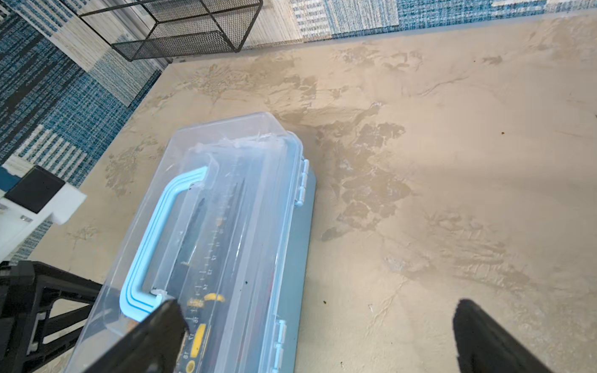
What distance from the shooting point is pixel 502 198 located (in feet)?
0.917

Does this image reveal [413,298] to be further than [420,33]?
No

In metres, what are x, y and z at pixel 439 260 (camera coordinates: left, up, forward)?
(-0.139, -0.067, 0.280)

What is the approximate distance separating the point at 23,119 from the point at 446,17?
32.04 inches

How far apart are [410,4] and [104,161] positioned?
0.669 m

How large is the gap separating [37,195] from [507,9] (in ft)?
1.988

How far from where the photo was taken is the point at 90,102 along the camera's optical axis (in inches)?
26.94

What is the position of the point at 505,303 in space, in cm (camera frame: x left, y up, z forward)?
(-17.9, -9.4, 24.5)

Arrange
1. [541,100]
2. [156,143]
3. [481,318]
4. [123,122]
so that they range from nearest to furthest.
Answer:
[481,318] < [541,100] < [156,143] < [123,122]

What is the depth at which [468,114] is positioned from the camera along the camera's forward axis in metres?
0.334

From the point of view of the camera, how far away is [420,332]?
262 mm

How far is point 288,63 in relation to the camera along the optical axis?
1.766 ft

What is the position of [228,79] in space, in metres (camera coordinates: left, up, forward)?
(0.145, 0.212, 0.597)

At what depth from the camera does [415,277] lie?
28.3cm

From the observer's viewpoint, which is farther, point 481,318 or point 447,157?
point 447,157

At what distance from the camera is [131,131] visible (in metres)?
0.655

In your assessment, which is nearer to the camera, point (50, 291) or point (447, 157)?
point (50, 291)

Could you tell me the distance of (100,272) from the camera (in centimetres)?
47.7

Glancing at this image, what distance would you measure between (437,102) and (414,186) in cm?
12.1

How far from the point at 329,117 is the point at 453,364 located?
310 millimetres

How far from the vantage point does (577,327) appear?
0.219 meters

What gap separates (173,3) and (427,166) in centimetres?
62.9

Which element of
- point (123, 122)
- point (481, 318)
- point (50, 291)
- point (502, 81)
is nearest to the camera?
point (481, 318)
